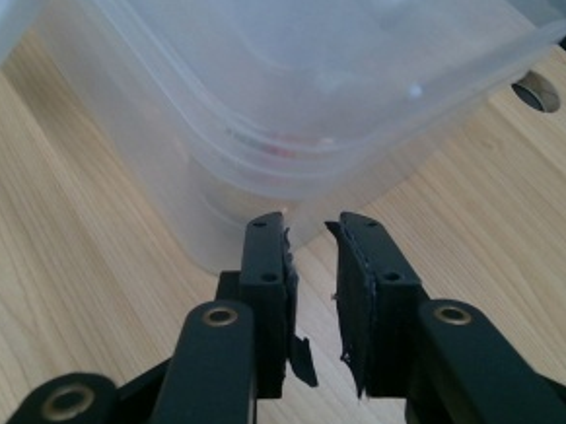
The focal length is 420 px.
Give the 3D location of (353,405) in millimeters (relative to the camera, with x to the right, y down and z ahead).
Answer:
(32, 89, 192)

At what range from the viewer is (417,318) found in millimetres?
73

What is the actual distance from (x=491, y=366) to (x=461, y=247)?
210 millimetres

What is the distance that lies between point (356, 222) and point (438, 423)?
0.05m

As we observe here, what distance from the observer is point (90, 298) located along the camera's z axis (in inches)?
7.25

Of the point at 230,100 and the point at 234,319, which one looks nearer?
the point at 234,319

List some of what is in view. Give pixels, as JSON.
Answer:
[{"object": "box", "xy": [304, 92]}]

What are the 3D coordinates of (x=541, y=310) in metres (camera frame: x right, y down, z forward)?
(0.152, 0.058, 0.248)

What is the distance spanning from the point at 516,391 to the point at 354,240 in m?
0.04

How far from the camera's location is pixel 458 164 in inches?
11.35

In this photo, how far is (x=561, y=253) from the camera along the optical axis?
0.27 meters

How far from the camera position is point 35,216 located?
0.638 ft

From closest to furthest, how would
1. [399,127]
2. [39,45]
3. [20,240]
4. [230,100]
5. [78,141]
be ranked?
[230,100] → [399,127] → [20,240] → [78,141] → [39,45]

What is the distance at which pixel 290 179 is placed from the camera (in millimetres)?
122

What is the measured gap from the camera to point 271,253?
8.9 cm

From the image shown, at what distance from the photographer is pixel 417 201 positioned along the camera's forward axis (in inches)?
10.33

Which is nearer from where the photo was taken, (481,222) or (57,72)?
(57,72)

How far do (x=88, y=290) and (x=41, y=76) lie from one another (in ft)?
0.42
